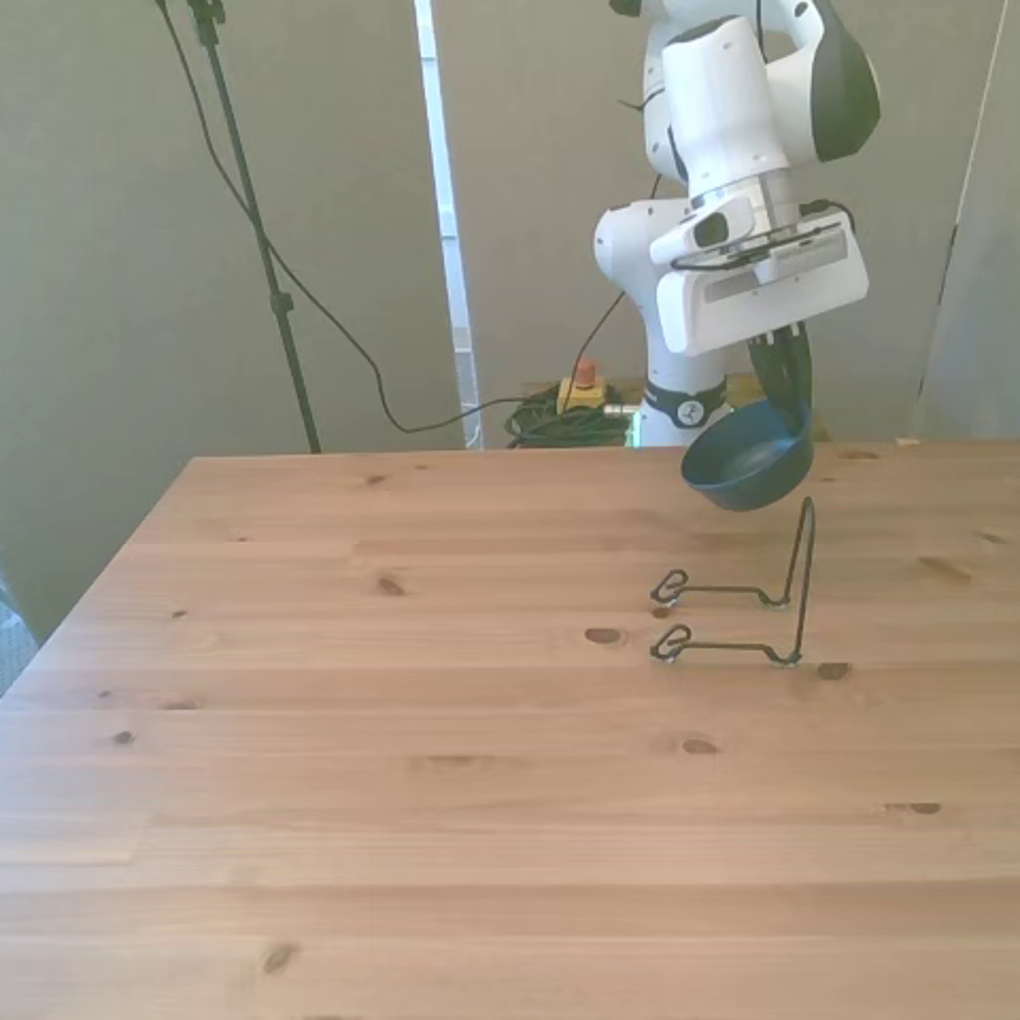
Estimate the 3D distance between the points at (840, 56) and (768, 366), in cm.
26.4
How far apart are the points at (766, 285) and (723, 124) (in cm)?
13.3
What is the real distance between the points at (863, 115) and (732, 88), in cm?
14.1
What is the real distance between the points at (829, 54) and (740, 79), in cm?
11.4
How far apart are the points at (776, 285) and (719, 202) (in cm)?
8.7
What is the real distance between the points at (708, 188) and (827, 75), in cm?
14.8
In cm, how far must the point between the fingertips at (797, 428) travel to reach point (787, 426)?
1.0
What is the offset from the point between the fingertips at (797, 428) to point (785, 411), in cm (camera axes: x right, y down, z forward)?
-1.5, -1.4, -1.2
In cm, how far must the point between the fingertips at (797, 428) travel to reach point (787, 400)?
3.4
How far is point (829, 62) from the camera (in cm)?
70.9
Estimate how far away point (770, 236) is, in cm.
69.7
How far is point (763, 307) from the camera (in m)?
0.715
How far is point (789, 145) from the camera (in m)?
0.738
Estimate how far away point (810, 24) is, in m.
0.755
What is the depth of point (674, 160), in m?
0.751
